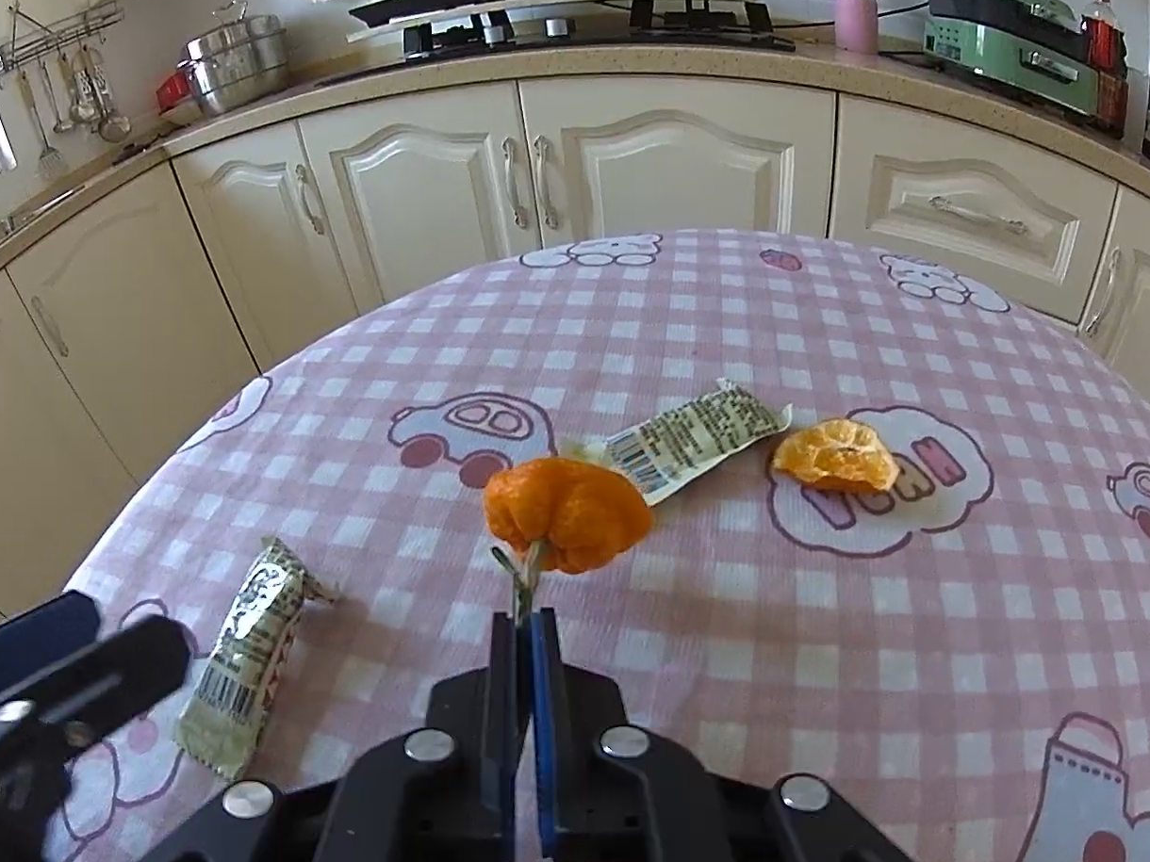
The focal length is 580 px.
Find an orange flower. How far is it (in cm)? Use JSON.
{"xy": [584, 513], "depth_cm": 12.3}
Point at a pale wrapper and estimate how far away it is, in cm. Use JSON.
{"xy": [218, 726], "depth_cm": 13.6}
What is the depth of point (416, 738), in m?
0.079
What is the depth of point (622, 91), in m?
0.584
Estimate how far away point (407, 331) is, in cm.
26.8
